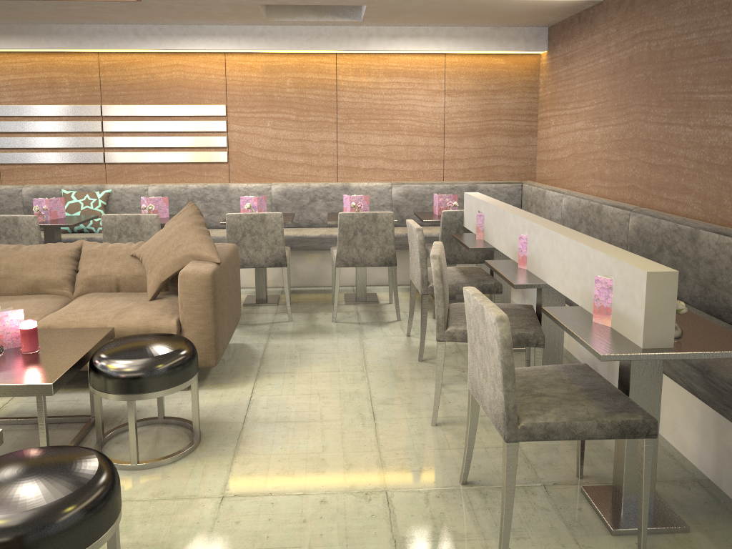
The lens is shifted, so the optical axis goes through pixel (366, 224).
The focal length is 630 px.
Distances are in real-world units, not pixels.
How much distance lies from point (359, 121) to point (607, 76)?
7.11 ft

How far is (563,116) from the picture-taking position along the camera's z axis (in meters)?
5.10

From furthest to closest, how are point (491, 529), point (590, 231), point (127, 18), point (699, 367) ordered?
1. point (127, 18)
2. point (590, 231)
3. point (699, 367)
4. point (491, 529)

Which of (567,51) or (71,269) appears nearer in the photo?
(71,269)

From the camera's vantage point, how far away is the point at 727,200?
3.02m

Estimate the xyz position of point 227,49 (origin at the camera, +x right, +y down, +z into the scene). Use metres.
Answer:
(-1.16, -1.47, 5.30)

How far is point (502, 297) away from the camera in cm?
378

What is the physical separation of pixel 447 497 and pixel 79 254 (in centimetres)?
252

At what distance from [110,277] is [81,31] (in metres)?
2.72

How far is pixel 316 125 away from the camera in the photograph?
5617 millimetres

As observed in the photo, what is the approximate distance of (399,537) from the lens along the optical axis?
203 centimetres

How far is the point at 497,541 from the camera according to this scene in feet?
6.58

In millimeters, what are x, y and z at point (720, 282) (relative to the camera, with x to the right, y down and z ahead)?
(1563, 253, 2789)

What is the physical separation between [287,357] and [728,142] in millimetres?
2557

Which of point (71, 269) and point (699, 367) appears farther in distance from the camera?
point (71, 269)

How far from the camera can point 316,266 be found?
17.5 feet

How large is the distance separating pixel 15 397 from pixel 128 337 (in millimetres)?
939

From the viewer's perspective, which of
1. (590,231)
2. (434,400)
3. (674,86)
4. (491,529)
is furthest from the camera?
(590,231)

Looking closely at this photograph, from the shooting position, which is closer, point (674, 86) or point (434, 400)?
point (434, 400)

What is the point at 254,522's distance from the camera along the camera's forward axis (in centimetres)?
211

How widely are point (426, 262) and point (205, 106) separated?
2.92m

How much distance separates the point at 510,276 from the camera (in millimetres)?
2796

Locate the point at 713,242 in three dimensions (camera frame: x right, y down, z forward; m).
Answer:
(1.56, 0.08, 2.84)
